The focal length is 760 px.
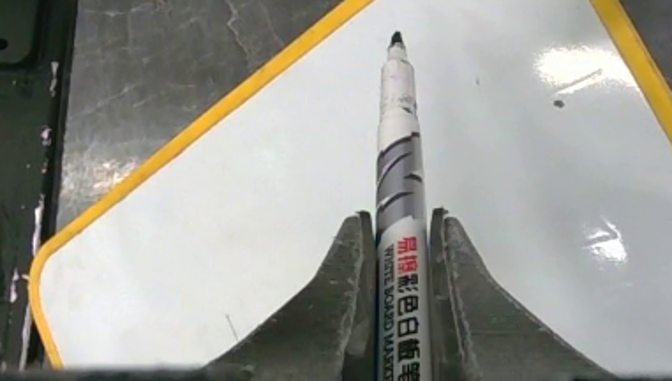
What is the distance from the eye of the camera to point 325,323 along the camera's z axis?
0.092 meters

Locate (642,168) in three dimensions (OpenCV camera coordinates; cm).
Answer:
(8.0, -0.6, 19.0)

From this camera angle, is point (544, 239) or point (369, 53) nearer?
point (544, 239)

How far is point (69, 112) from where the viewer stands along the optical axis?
0.397 m

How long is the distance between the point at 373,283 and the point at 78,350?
25.4 centimetres

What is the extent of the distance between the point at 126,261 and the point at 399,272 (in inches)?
8.35

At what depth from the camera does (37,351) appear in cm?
37.6

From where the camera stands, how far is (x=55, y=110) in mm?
399

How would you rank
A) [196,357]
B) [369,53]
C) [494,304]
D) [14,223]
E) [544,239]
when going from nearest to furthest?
[494,304], [544,239], [369,53], [196,357], [14,223]

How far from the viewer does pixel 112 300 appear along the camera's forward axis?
31.4 centimetres

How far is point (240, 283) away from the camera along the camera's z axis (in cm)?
27.3

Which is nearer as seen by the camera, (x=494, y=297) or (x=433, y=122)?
(x=494, y=297)

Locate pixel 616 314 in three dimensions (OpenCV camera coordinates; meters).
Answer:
(0.075, 0.033, 0.200)

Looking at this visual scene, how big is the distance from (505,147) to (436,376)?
0.144 metres

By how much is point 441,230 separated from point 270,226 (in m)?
0.135

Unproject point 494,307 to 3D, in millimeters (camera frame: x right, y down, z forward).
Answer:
(20, 15, 96)

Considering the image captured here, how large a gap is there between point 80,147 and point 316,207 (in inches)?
7.48

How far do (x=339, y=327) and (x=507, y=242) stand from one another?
0.132m

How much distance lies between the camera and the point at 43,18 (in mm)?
404

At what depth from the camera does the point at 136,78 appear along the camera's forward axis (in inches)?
15.77

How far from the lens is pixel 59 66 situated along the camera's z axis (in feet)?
1.318

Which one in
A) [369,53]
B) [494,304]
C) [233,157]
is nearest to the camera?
[494,304]

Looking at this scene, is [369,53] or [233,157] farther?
[233,157]
